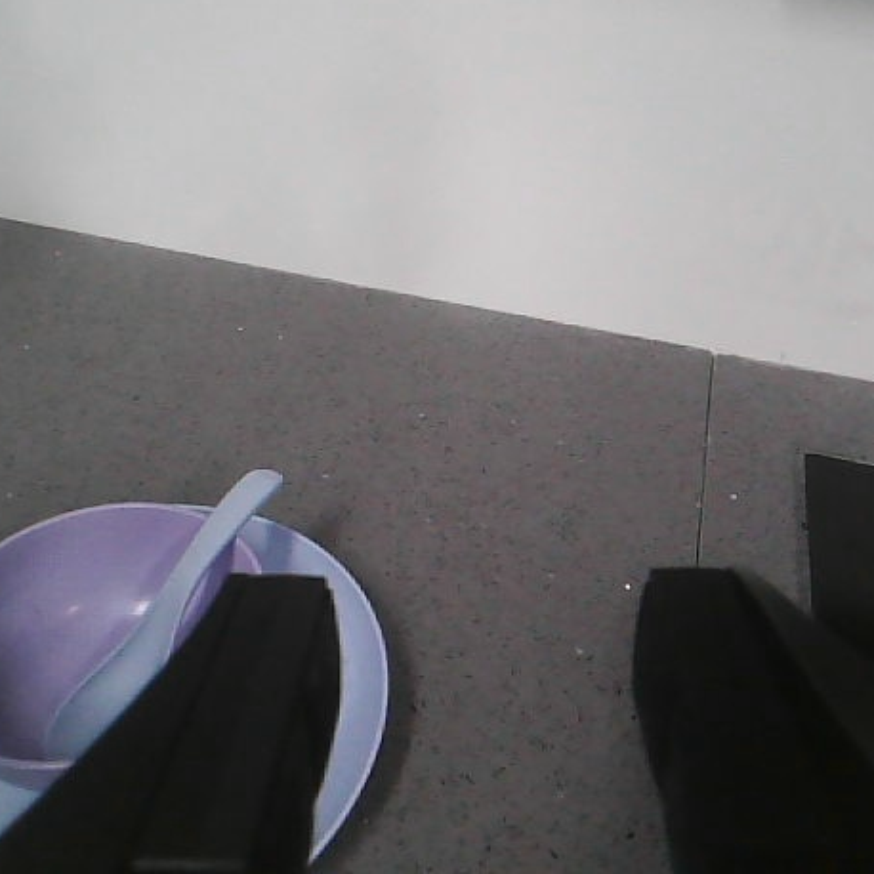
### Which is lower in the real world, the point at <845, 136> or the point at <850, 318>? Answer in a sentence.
It's the point at <850, 318>.

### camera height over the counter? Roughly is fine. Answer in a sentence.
It's 375 millimetres up.

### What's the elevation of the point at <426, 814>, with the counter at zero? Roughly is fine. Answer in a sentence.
Its height is 0 millimetres.

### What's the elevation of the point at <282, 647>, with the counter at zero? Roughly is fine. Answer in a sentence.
It's 298 millimetres up.

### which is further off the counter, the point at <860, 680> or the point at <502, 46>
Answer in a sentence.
The point at <860, 680> is higher.

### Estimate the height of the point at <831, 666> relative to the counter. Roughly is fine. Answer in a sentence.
Its height is 309 millimetres.

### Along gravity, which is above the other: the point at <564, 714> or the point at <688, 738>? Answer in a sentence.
It's the point at <688, 738>.

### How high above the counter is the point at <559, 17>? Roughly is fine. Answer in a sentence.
It's 215 millimetres up.

